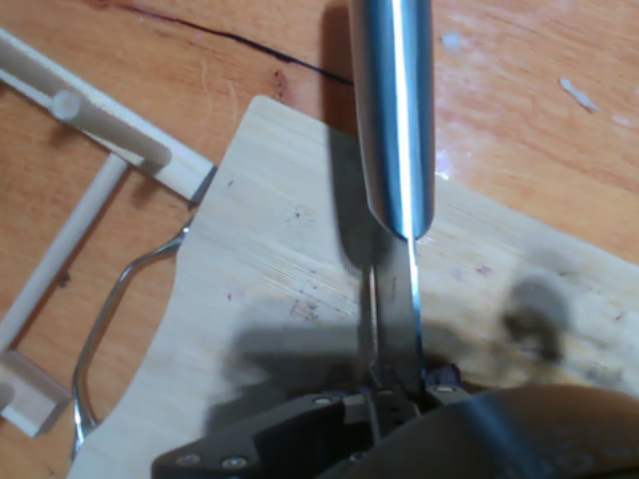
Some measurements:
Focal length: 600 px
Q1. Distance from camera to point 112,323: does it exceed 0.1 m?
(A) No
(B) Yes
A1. (B)

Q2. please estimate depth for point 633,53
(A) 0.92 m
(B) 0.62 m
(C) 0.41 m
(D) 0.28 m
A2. (D)

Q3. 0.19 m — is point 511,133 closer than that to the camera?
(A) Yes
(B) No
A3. (B)

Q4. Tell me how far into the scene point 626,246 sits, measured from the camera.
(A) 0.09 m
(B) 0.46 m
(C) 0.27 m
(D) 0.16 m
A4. (C)

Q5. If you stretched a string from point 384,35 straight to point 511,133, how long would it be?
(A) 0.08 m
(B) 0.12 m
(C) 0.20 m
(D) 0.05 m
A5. (B)

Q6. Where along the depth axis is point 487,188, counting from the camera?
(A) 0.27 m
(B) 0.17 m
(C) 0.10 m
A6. (A)

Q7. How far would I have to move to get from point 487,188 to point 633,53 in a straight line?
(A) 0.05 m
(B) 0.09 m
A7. (B)

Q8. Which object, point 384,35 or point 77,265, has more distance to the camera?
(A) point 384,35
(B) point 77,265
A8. (B)

